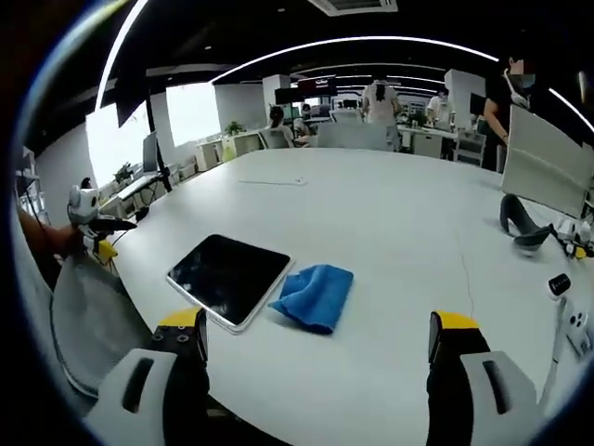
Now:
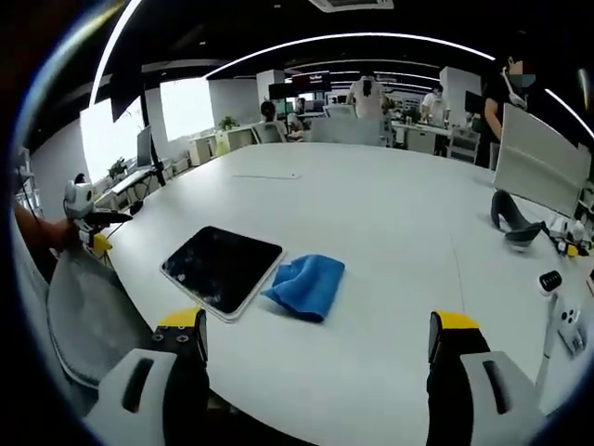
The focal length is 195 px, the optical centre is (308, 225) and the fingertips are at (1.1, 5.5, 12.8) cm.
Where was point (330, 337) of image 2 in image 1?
[337, 348]
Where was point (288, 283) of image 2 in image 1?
[296, 295]
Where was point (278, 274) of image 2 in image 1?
[286, 285]
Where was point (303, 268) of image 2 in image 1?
[312, 279]
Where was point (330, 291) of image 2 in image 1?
[338, 301]
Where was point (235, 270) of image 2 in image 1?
[242, 280]
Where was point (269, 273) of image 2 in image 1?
[277, 283]
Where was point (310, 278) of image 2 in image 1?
[318, 289]
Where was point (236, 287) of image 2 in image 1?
[242, 297]
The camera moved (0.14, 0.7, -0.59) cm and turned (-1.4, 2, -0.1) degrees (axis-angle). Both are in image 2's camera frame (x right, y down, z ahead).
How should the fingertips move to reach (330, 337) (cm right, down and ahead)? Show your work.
Same point in image 1: (337, 348)
Lens distortion: too large to triangulate
Depth ≈ 21.1 cm
Right of the camera ≈ 2.8 cm
Down from the camera ≈ 13.8 cm
Offset = (right, down, depth) - fingertips = (2.8, 13.8, 21.1) - (1.1, 5.5, 12.8) = (1.7, 8.3, 8.3) cm
Between the fingers? no
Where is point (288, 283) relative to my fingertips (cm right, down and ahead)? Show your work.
Same point in image 1: (296, 295)
Lens distortion: small
Without the rotation = (296, 295) rotated by (1.4, -2, 0.1) degrees = (289, 290)
Shift in y = 290 - 283 = 7 px, too small to triangulate
Depth ≈ 24.1 cm
Right of the camera ≈ -2.5 cm
Down from the camera ≈ 7.4 cm
Offset = (right, down, depth) - fingertips = (-2.5, 7.4, 24.1) - (1.1, 5.5, 12.8) = (-3.6, 1.9, 11.3) cm
Between the fingers? no
